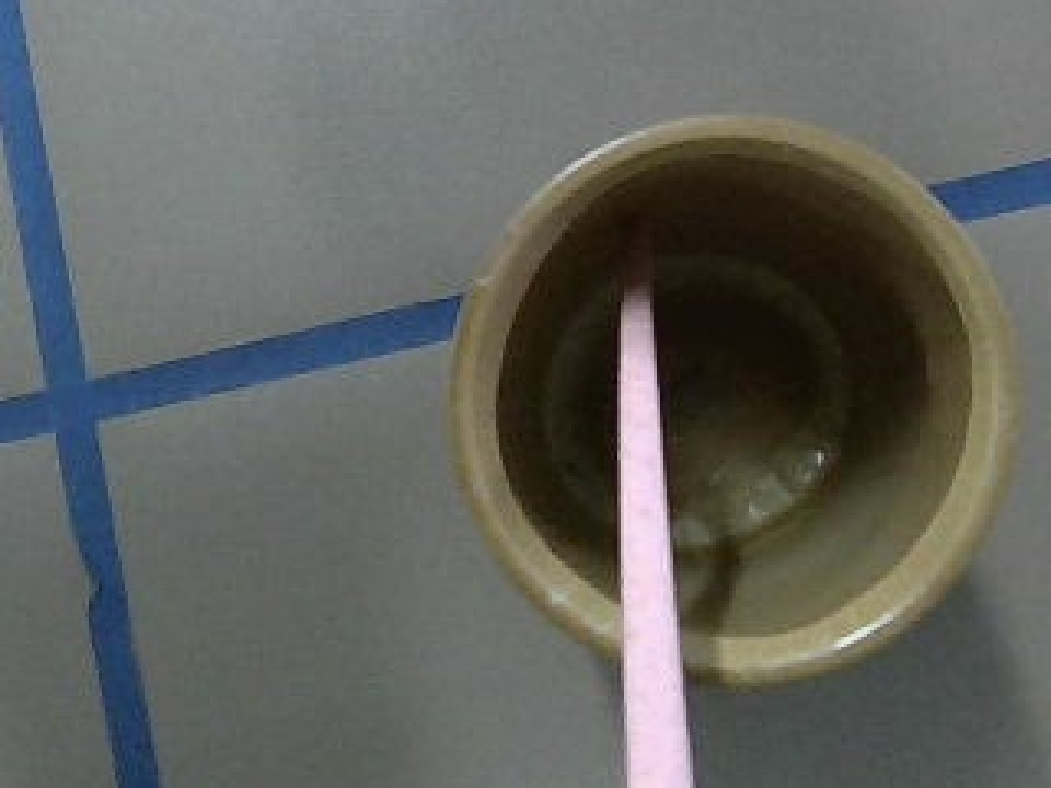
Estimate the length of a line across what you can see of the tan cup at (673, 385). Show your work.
True size ≈ 8.1 cm
Opposite edges: (459, 343), (1010, 453)
Size in pixels = √((1010 − 459)² + (453 − 343)²) = 562 px
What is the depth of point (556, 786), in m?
0.337
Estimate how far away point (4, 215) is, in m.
0.360
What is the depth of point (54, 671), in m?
0.347
